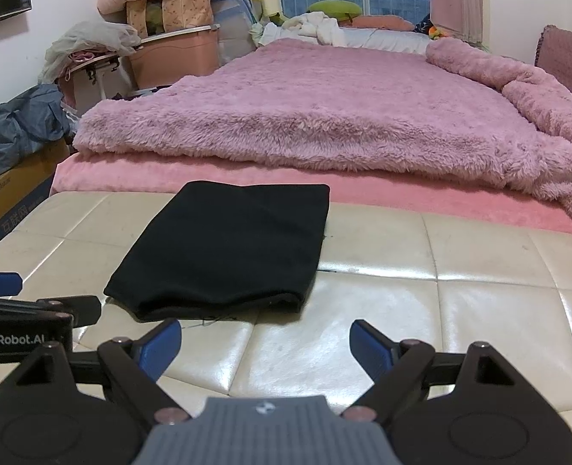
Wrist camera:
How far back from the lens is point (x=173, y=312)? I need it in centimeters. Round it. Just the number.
33
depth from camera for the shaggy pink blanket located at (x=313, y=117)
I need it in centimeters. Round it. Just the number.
53
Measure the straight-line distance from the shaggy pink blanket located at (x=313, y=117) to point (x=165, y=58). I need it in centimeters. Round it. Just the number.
165
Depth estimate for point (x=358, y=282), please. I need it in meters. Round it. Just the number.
0.36
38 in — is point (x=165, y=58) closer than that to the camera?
Nope
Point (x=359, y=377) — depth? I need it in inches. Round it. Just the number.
11
